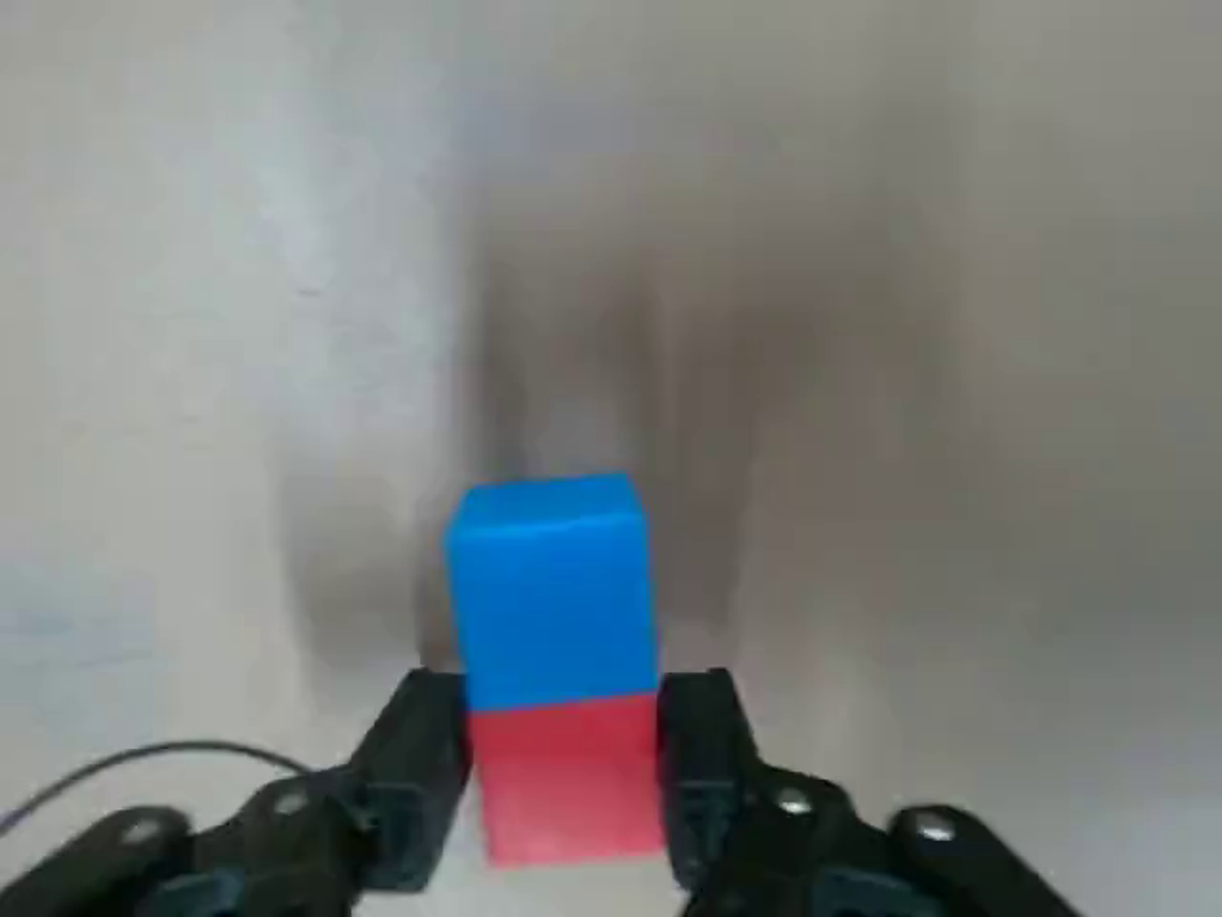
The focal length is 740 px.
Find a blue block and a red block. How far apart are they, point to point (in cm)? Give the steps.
Blue block: at (554, 602), depth ≈ 13.1 cm
Red block: at (569, 795), depth ≈ 13.8 cm
Offset in the image plane ≈ 3.8 cm
Depth offset = 13.8 − 13.1 = 0.7 cm
Total distance = √(offset in the image plane² + depth offset²) = √(3.8² + 0.7²) = 3.9 cm
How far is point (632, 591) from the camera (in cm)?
13.2
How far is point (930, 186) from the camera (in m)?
0.150
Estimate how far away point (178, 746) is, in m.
0.170
